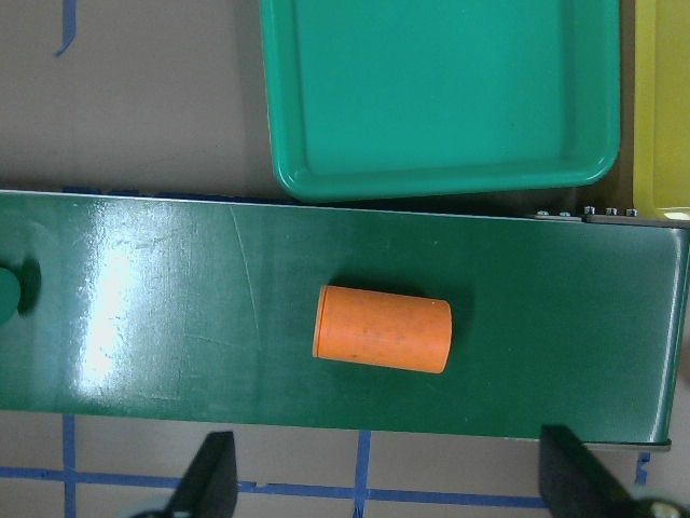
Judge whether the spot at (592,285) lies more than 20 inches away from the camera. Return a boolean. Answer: False
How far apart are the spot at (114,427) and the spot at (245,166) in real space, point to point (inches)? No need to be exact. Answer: 10 inches or so.
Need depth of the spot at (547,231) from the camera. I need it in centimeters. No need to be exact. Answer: Somewhere near 33 centimeters.
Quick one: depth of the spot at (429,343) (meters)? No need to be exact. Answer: 0.30 meters or so.
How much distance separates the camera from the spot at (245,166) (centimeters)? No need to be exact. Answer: Maybe 39 centimeters.
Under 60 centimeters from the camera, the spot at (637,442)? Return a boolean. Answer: True
